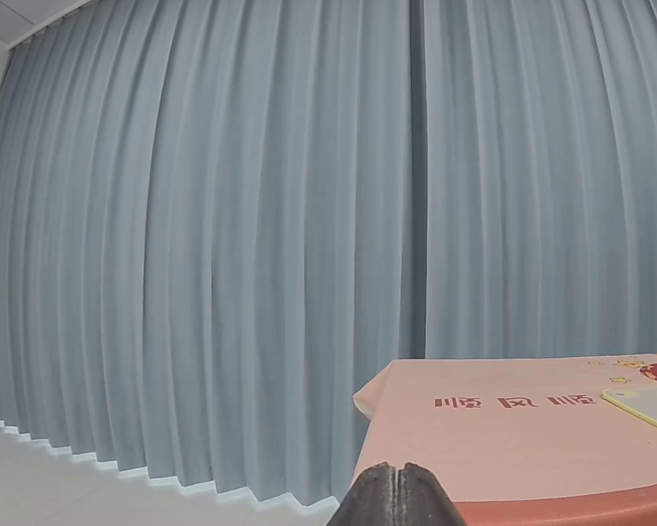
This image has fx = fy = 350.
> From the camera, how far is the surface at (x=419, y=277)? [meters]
1.240 m
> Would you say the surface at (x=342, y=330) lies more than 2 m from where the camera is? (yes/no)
no
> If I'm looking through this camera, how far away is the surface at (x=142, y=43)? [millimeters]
1649 mm
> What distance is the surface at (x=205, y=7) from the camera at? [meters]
1.616 m
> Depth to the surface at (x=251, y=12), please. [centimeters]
153.1 cm
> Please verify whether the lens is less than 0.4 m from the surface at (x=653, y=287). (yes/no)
no
